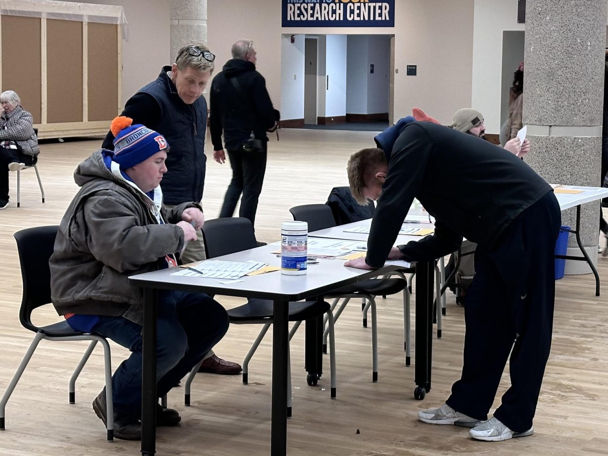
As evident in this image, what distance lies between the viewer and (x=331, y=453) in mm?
3595

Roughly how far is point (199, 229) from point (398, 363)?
56.3 inches

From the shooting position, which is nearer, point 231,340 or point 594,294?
point 231,340

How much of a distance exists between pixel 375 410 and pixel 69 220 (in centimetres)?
157

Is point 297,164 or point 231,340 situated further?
point 297,164

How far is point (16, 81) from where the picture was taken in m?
17.1

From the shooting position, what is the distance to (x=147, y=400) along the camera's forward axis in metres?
3.50

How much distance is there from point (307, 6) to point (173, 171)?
59.6ft

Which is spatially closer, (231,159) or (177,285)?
(177,285)

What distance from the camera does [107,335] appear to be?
3.60m

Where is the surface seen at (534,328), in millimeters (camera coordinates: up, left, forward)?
(-388, -893, 3624)

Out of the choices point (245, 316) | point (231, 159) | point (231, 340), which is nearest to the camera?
point (245, 316)

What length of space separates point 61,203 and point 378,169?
7719mm

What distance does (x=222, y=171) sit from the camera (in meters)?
14.3

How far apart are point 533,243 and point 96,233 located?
163 centimetres

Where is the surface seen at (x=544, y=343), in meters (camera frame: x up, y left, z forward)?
(-0.45, -0.94, 3.67)

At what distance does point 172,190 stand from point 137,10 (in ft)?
62.9

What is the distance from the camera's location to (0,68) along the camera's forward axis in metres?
16.8

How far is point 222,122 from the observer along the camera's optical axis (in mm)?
7675

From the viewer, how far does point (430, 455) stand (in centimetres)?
358

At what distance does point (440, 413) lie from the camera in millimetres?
3922

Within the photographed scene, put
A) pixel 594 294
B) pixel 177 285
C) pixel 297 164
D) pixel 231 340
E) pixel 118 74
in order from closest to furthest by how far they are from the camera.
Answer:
pixel 177 285
pixel 231 340
pixel 594 294
pixel 297 164
pixel 118 74

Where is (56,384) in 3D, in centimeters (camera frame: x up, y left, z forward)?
(-73, 115, 439)
